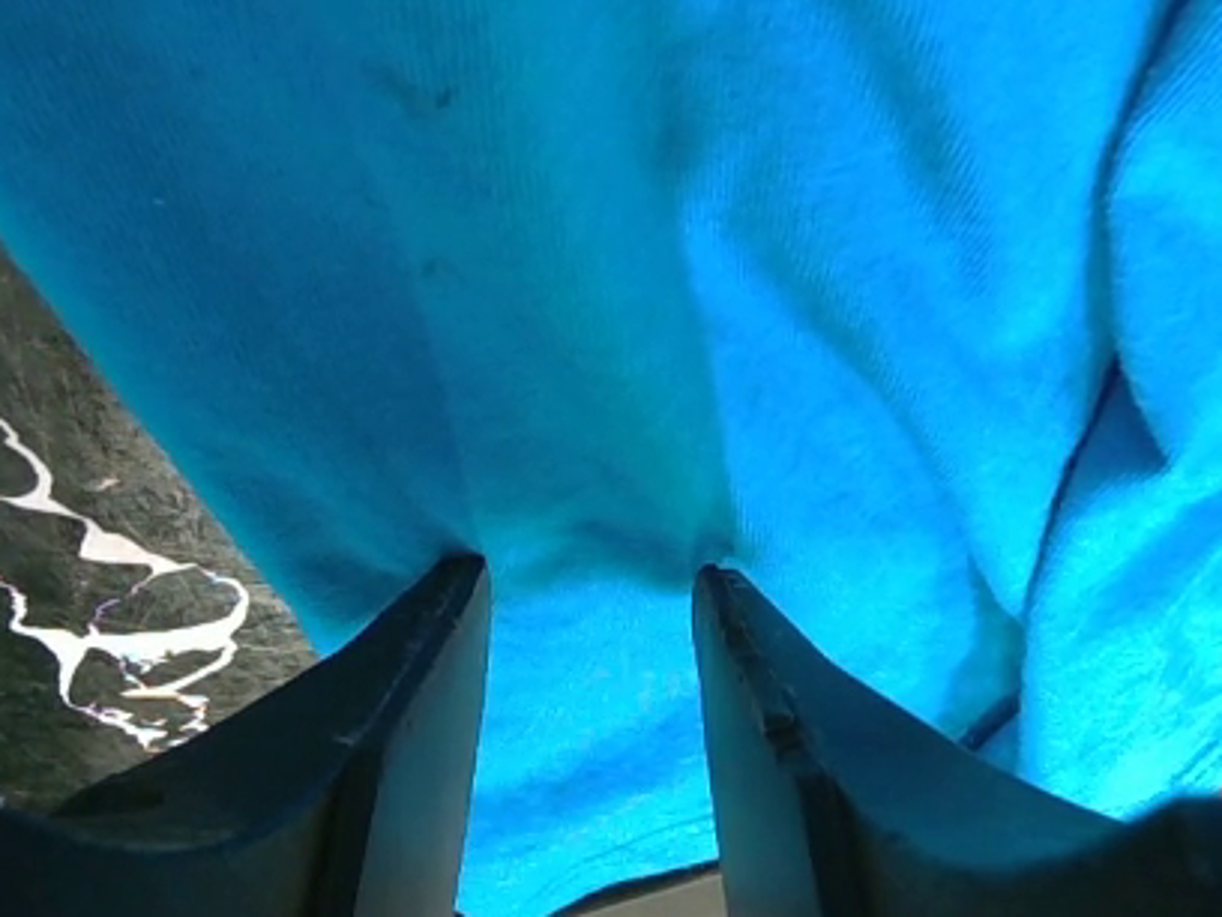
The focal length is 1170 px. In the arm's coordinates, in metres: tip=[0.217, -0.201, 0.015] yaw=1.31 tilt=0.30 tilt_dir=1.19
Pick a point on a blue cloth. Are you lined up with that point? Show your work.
Blue cloth: at (938, 169)
Where the gripper would land: (582, 579)
Offset right in the picture ≈ 0.035 m
Offset up in the picture ≈ 0.060 m
Picture right, in the arm's axes = (cos(yaw), sin(yaw)) = (cos(1.31), sin(1.31)) = (0.258, 0.966)
Picture up, in the arm's axes = (-sin(yaw), cos(yaw)) = (-0.966, 0.258)
Move = offset right * picture right + offset up * picture up = 0.035 * (0.258, 0.966) + 0.060 * (-0.966, 0.258) = (-0.049, 0.049) m
Goal = tip + move = (0.217, -0.201) + (-0.049, 0.049) = (0.168, -0.152) m
Distance to move = sqrt((-0.049)^2 + 0.049^2) = 0.069 m
Lined up (within 0.02 m)? 0.069 >= 0.02, so no
